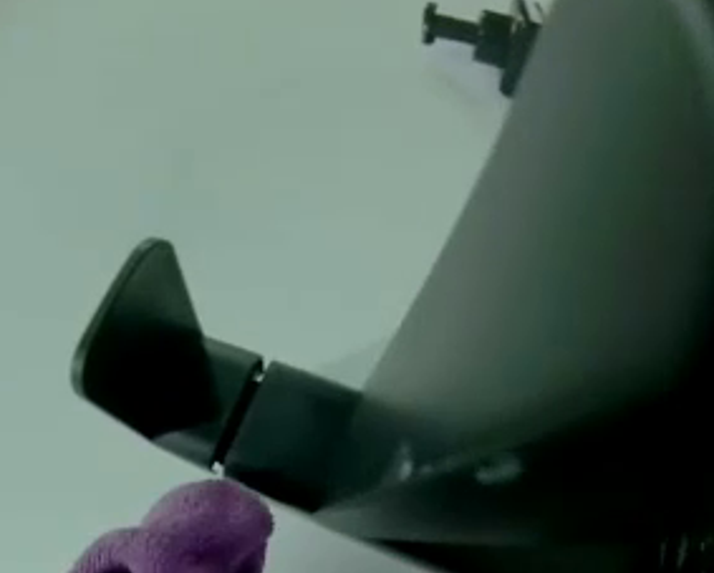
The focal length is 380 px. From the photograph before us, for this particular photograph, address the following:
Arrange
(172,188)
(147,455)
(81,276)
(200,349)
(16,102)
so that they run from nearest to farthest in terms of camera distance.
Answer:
(200,349) → (147,455) → (81,276) → (172,188) → (16,102)

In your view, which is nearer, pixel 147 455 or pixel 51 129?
pixel 147 455

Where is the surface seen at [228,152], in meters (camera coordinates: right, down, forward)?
(-0.083, -0.097, 0.264)

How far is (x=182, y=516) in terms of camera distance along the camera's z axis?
0.083m

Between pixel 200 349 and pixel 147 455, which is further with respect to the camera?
pixel 147 455

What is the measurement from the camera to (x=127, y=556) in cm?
6.9

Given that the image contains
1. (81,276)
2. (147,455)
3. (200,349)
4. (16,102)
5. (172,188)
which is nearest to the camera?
(200,349)

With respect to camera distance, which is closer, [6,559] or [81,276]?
[6,559]

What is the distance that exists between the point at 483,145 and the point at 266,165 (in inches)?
6.18

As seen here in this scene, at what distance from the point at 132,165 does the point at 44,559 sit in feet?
0.894

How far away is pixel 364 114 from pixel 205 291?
0.182 meters

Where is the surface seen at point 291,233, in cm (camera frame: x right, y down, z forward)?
(-3.7, -3.2, 23.5)

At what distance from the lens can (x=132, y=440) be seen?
0.157 m

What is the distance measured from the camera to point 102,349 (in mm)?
62

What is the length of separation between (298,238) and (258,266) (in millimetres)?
30

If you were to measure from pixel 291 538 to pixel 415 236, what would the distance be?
0.181 m

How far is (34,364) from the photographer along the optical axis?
0.544 ft

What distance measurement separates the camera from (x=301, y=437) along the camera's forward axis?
0.347 ft

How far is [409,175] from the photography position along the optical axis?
0.271 metres

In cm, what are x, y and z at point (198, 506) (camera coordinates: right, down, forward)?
(-4.0, 6.0, 8.7)

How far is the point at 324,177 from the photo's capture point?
26.1cm

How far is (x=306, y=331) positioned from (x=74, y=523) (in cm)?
16.2

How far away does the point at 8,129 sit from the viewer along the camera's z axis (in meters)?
0.272
